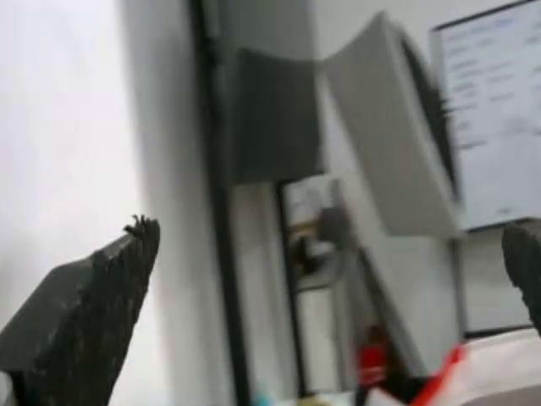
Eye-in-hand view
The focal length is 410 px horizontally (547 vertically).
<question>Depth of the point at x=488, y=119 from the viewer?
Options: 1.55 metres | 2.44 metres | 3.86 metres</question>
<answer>2.44 metres</answer>
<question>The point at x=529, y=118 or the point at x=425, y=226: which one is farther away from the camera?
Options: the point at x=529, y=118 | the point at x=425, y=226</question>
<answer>the point at x=529, y=118</answer>
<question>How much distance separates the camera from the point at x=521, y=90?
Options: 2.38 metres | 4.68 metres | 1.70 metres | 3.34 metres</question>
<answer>2.38 metres</answer>
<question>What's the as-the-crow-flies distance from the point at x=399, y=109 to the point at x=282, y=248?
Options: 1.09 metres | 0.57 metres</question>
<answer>0.57 metres</answer>
